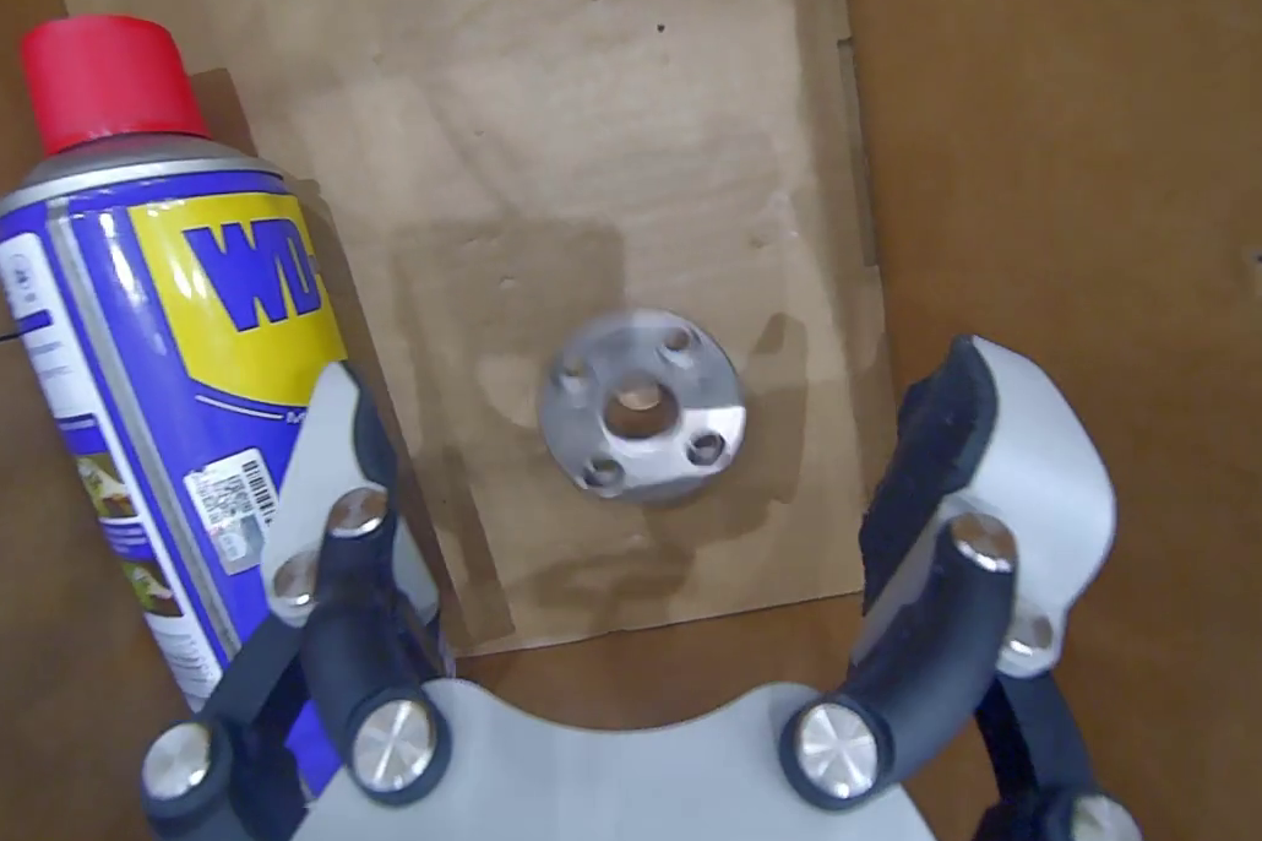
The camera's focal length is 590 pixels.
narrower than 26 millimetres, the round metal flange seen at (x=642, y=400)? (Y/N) N
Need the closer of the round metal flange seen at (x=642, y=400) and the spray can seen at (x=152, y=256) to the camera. the spray can
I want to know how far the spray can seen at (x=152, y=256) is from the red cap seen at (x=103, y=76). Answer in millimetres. 46 millimetres
